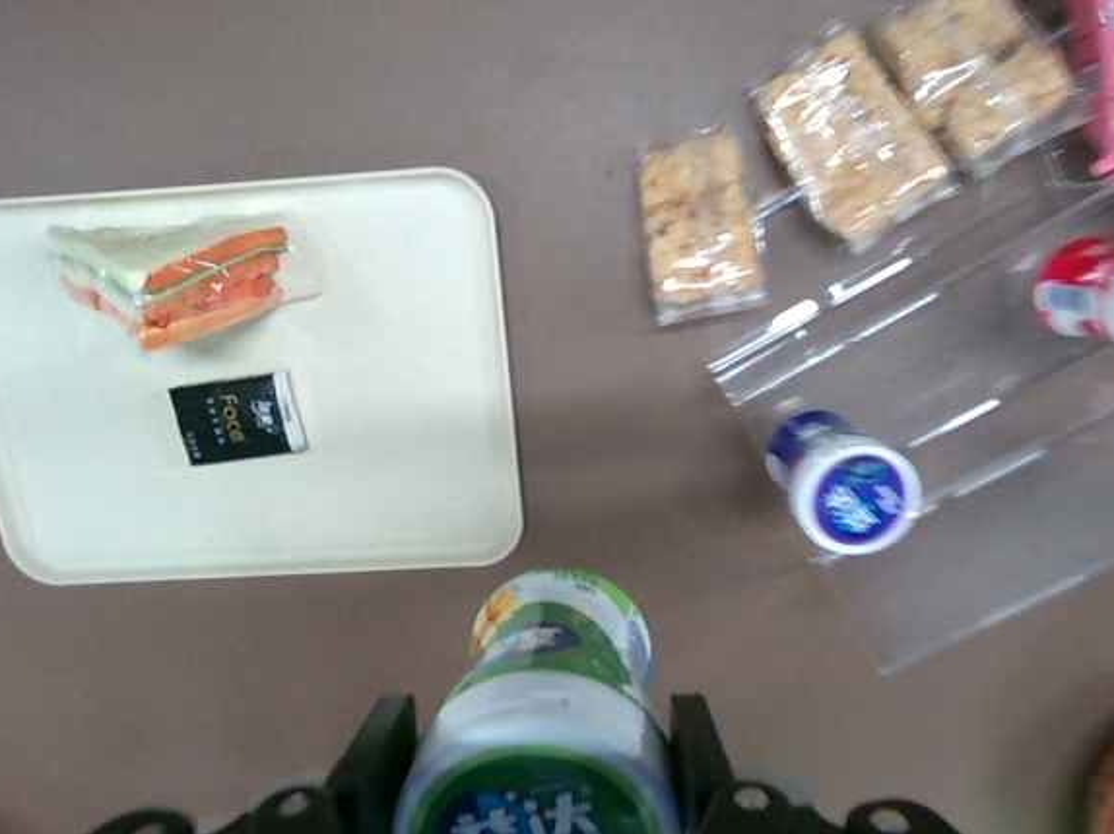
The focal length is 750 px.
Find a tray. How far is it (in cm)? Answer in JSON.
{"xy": [394, 357], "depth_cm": 50.4}
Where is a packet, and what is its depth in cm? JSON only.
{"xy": [847, 140], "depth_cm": 42.7}
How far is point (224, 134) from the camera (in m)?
0.47
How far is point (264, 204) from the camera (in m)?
0.48
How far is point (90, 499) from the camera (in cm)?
54.1
